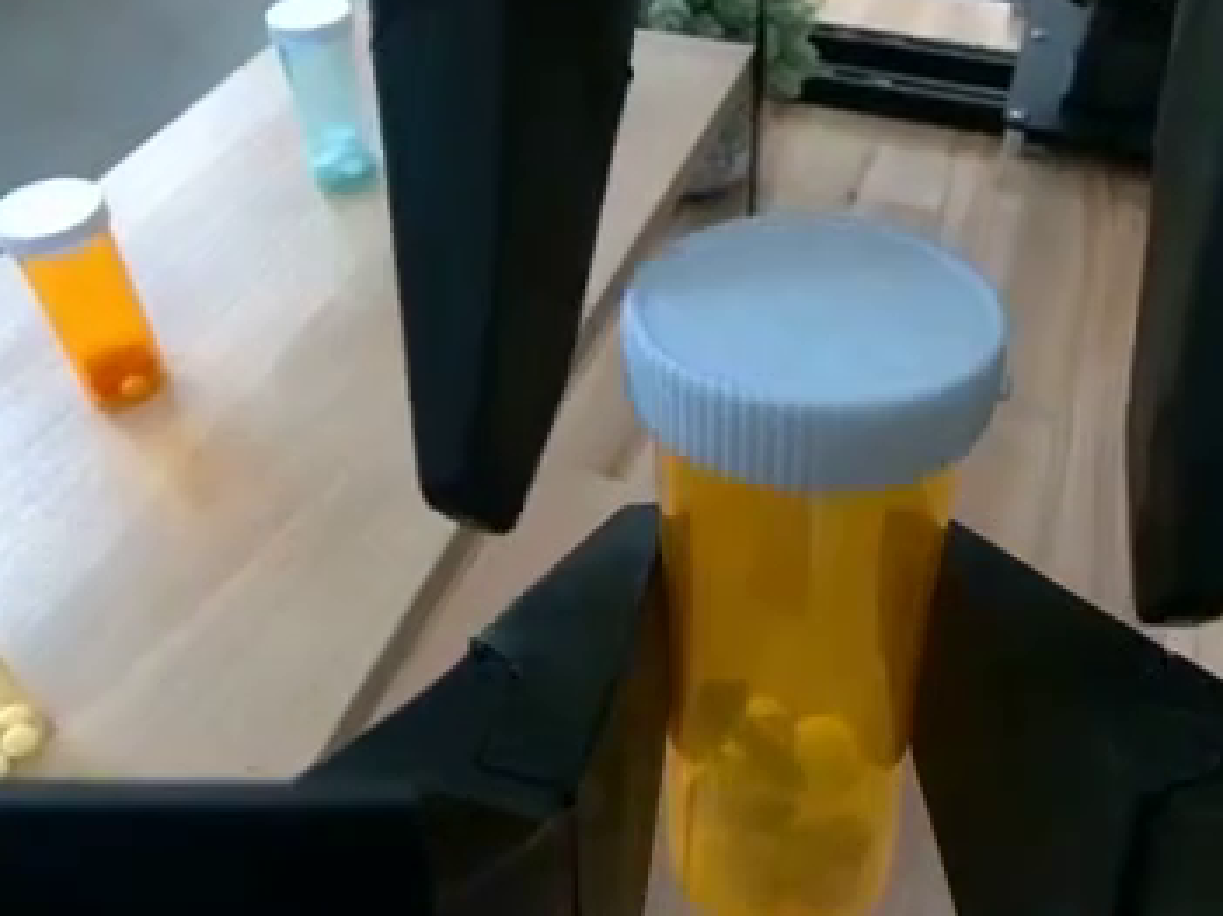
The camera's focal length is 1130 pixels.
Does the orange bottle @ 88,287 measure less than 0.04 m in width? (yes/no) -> yes
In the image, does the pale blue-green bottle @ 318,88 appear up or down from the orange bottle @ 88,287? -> up
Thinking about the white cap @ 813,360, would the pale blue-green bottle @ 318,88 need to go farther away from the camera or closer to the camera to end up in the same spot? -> closer
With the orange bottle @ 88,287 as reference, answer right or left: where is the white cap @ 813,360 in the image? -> right
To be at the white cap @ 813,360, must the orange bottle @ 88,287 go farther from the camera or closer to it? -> closer
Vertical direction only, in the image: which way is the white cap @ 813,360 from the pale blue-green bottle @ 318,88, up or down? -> down
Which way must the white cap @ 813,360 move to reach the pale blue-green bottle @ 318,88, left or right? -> left
